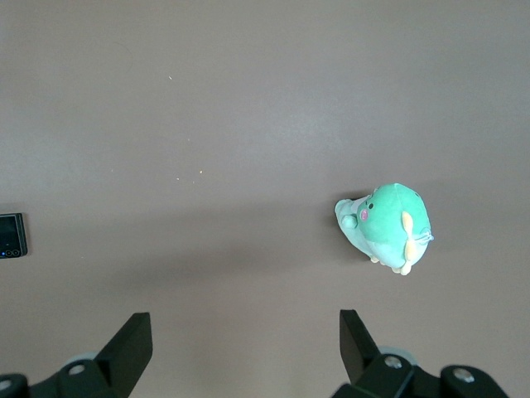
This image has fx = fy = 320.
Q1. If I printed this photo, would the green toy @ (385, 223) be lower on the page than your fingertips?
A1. no

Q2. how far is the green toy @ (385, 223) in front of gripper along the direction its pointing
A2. about 10.6 inches

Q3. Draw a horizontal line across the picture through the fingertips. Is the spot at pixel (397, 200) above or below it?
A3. above

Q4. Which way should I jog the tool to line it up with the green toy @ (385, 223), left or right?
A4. right

